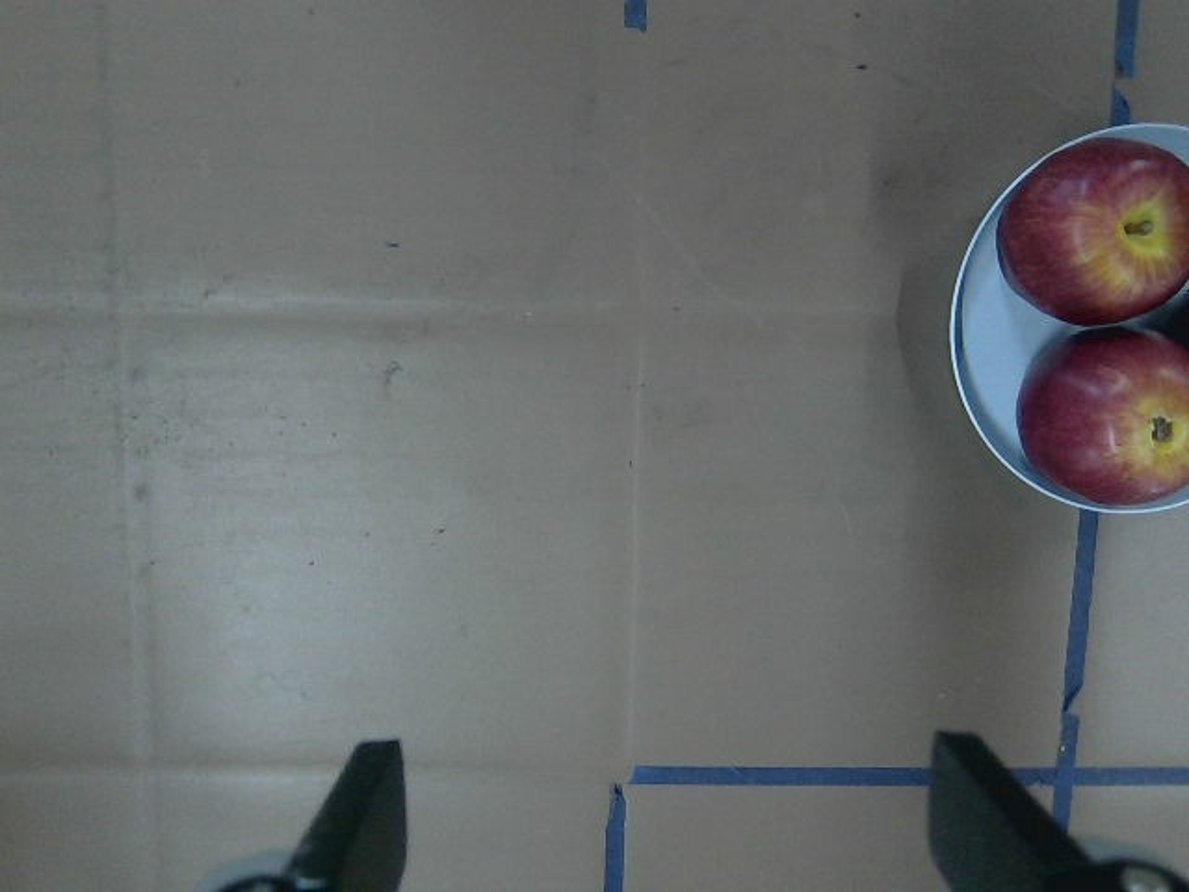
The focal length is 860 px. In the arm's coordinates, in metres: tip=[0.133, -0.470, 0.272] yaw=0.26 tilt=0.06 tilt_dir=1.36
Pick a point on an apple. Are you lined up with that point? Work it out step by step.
Apple: pixel (1091, 233)
Going straight down, the gripper lands at: (613, 535)
Error right in the picture ≈ 0.196 m
Error up in the picture ≈ 0.132 m
Picture right, in the arm's axes = (cos(yaw), sin(yaw)) = (cos(0.26), sin(0.26)) = (0.966, 0.257)
Picture up, in the arm's axes = (-sin(yaw), cos(yaw)) = (-0.257, 0.966)
Move = error right * picture right + error up * picture up = 0.196 * (0.966, 0.257) + 0.132 * (-0.257, 0.966) = (0.155, 0.178) m
Target = tip + move = (0.133, -0.470) + (0.155, 0.178) = (0.288, -0.292) m
Length of the move = sqrt(0.155^2 + 0.178^2) = 0.236 m
Lined up (within 0.02 m)? 0.236 >= 0.02, so no
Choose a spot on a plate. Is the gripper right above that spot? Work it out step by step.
Plate: pixel (996, 329)
Going straight down, the gripper lands at: (613, 535)
Error right in the picture ≈ 0.187 m
Error up in the picture ≈ 0.098 m
Picture right, in the arm's axes = (cos(yaw), sin(yaw)) = (cos(0.26), sin(0.26)) = (0.966, 0.257)
Picture up, in the arm's axes = (-sin(yaw), cos(yaw)) = (-0.257, 0.966)
Move = error right * picture right + error up * picture up = 0.187 * (0.966, 0.257) + 0.098 * (-0.257, 0.966) = (0.155, 0.143) m
Target = tip + move = (0.133, -0.470) + (0.155, 0.143) = (0.288, -0.327) m
Length of the move = sqrt(0.155^2 + 0.143^2) = 0.211 m
Lined up (within 0.02 m)? 0.211 >= 0.02, so no
